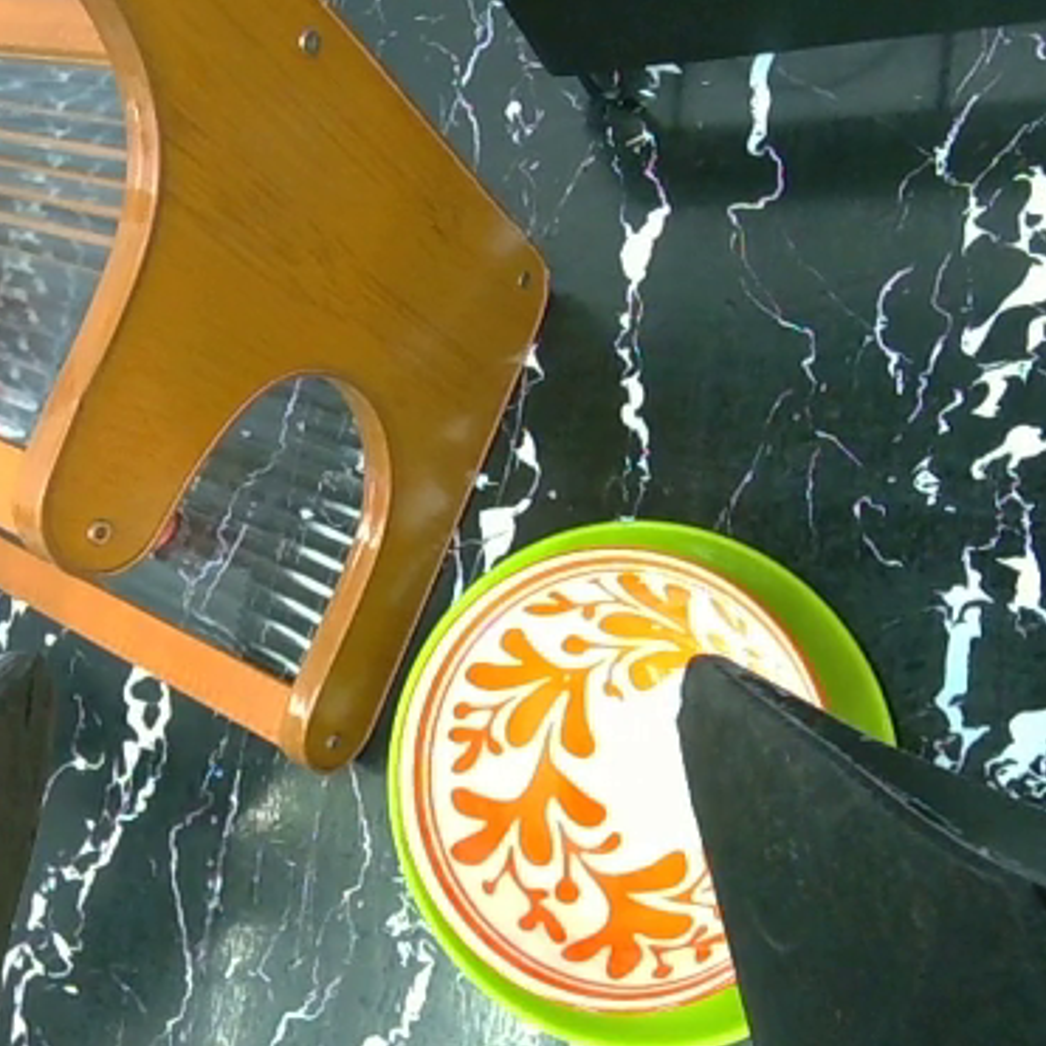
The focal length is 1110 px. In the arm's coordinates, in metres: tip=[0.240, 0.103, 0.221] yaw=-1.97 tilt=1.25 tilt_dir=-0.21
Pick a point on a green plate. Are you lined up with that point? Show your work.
Green plate: pixel (850, 678)
Going straight down, the gripper lands at: (736, 788)
Error right in the image ≈ 0.037 m
Error up in the image ≈ 0.024 m
Image right, in the arm's axes = (cos(yaw), sin(yaw)) = (cos(-1.97), sin(-1.97)) = (-0.389, -0.921)
Image up, in the arm's axes = (-sin(yaw), cos(yaw)) = (0.921, -0.389)
Move = error right · image right + error up · image up = 0.037 · (-0.389, -0.921) + 0.024 · (0.921, -0.389) = (0.008, -0.043) m
New position = tip + move = (0.240, 0.103) + (0.008, -0.043) = (0.248, 0.060) m
Length of the move = √(0.008² + (-0.043)²) = 0.044 m
Lined up (within 0.02 m)? 0.044 ≥ 0.02, so no
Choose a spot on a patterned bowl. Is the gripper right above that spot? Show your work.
Patterned bowl: pixel (548, 847)
Going straight down, the gripper lands at: (736, 788)
Error right in the image ≈ -0.049 m
Error up in the image ≈ -0.015 m
Image right, in the arm's axes = (cos(yaw), sin(yaw)) = (cos(-1.97), sin(-1.97)) = (-0.389, -0.921)
Image up, in the arm's axes = (-sin(yaw), cos(yaw)) = (0.921, -0.389)
Move = error right · image right + error up · image up = -0.049 · (-0.389, -0.921) + (-0.015) · (0.921, -0.389) = (0.005, 0.051) m
New position = tip + move = (0.240, 0.103) + (0.005, 0.051) = (0.245, 0.154) m
Length of the move = √(0.005² + 0.051²) = 0.051 m
Lined up (within 0.02 m)? 0.051 ≥ 0.02, so no
